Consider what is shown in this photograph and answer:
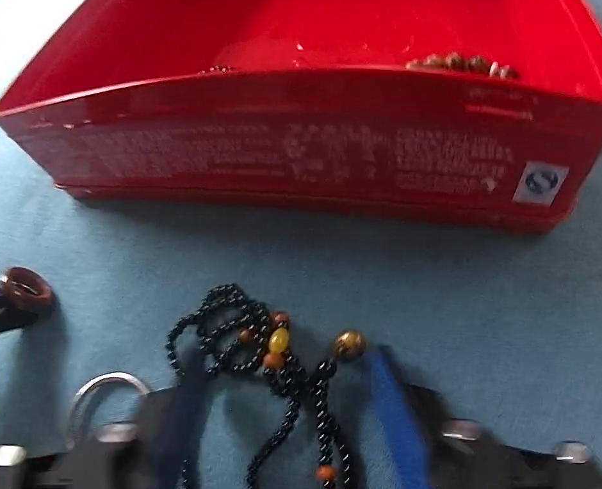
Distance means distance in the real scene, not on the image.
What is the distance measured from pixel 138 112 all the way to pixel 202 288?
0.071 meters

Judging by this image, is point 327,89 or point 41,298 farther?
point 41,298

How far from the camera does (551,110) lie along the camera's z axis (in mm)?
84

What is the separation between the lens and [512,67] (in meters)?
0.177

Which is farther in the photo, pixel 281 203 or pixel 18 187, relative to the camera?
pixel 18 187

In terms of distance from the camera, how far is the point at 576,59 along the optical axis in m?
0.112

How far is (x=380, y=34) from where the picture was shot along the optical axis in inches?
8.15

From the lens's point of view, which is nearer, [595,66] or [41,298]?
[595,66]

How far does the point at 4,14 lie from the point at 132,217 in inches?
32.77

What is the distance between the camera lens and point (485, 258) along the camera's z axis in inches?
5.27

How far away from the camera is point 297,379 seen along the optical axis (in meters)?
0.121

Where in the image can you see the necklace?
(288, 433)

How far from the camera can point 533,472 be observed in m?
0.063

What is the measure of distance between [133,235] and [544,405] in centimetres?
18.1

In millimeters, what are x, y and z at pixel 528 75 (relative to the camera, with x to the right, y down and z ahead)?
(121, -91, 171)

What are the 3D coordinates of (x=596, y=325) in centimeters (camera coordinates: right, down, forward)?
(10.9, 2.8, 11.2)

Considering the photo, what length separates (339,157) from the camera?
123 millimetres

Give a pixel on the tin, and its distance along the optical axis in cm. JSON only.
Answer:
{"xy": [173, 152], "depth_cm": 13.8}

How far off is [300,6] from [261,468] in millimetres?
269
